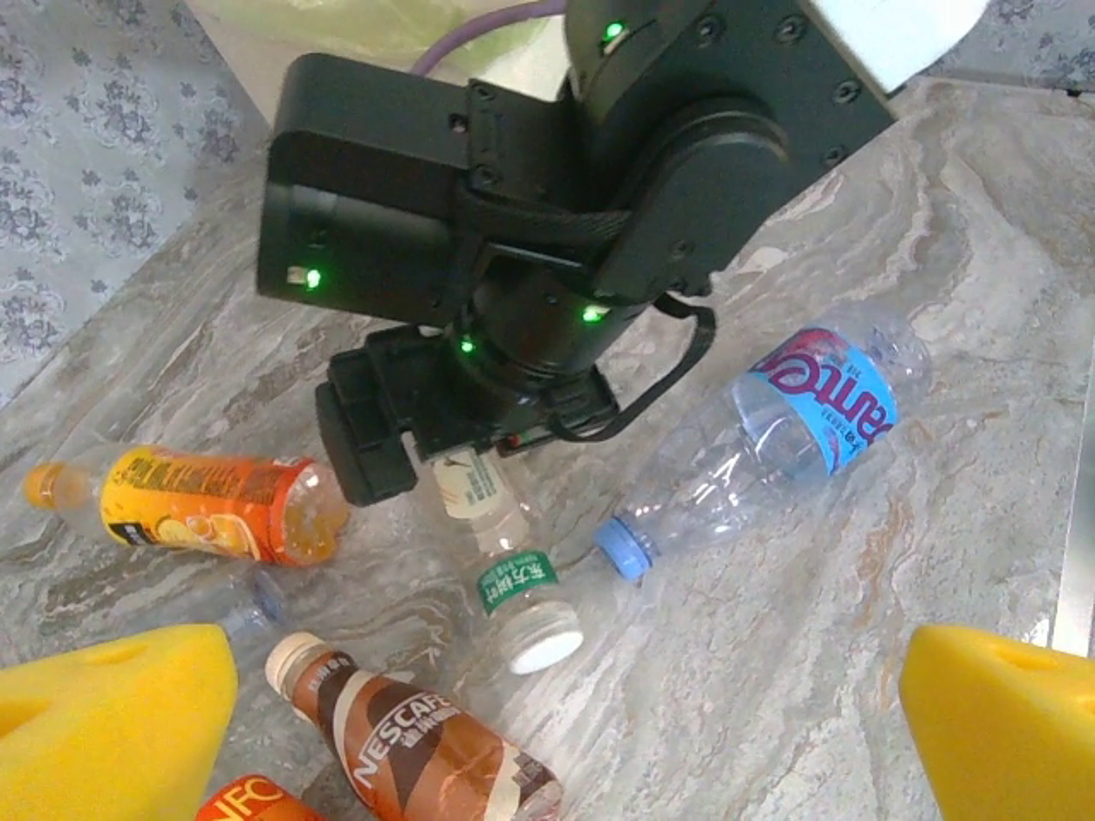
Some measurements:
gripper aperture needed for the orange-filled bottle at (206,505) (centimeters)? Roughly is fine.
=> 5 centimeters
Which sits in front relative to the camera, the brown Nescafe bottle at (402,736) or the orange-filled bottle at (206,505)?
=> the brown Nescafe bottle
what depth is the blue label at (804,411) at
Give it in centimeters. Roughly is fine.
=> 34 centimeters
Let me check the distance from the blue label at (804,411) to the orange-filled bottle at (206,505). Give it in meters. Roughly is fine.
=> 0.32 meters
